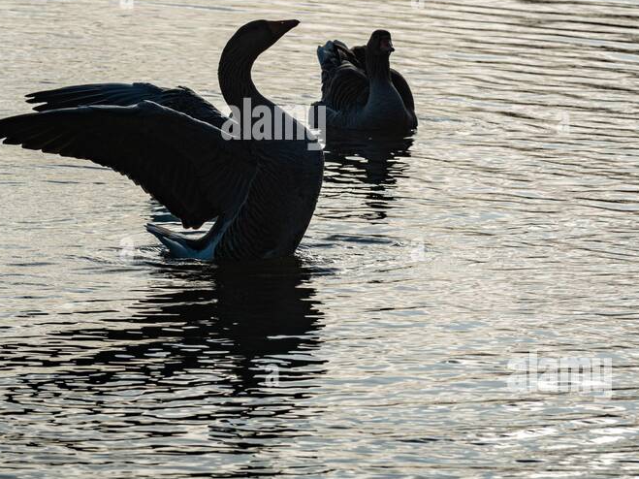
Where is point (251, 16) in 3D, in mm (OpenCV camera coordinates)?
(-783, -2570, 23304)

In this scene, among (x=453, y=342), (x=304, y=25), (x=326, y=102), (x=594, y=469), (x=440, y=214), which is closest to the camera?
(x=594, y=469)

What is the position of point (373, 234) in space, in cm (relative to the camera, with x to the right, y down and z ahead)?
(39, -4, 1469)

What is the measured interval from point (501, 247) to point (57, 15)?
10319 mm

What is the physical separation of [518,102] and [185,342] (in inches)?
303

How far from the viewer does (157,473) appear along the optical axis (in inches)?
395

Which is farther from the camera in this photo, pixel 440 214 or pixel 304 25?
pixel 304 25

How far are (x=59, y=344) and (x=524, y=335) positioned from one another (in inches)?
110

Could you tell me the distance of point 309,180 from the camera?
13481mm

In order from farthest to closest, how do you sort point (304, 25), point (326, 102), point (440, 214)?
point (304, 25) > point (326, 102) > point (440, 214)

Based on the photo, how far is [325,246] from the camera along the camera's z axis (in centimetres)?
1441

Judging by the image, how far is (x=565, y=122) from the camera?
1823 cm

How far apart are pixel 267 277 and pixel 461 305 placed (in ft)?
4.70

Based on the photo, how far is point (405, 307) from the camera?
42.2 ft

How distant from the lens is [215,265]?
13.9 metres

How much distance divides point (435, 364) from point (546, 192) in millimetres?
4292

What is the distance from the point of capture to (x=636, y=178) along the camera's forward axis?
16242 millimetres

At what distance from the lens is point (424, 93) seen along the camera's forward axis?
19.7m

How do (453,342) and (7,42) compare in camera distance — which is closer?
(453,342)

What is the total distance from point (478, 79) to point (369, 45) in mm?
2429

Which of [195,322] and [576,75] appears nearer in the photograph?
[195,322]

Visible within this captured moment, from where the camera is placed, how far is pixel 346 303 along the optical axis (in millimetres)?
12998

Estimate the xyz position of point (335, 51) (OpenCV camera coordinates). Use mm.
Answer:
(155, -1763, 18990)
